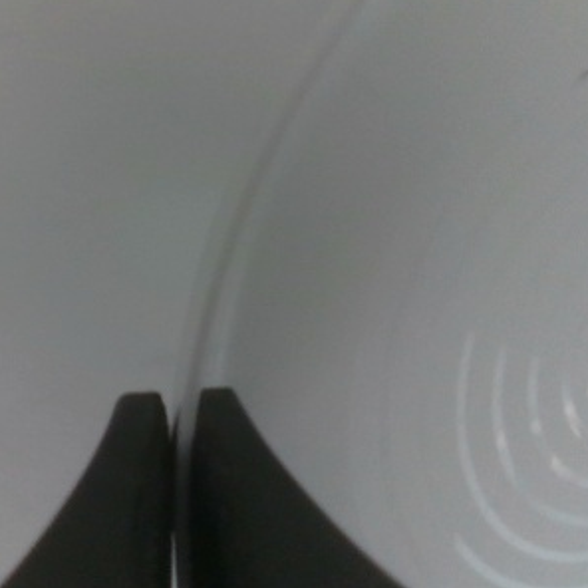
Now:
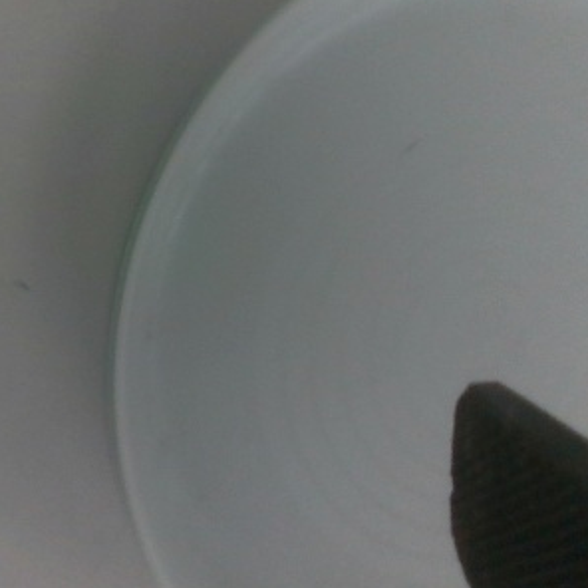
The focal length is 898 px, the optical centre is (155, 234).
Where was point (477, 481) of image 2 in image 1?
on the gripper
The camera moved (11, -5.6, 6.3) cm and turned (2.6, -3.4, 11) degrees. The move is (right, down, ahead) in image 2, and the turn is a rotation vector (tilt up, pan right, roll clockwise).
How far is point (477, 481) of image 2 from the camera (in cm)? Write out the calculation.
In image 1: it moves with the camera, so can't triangulate
Estimated depth ≈ 11.1 cm
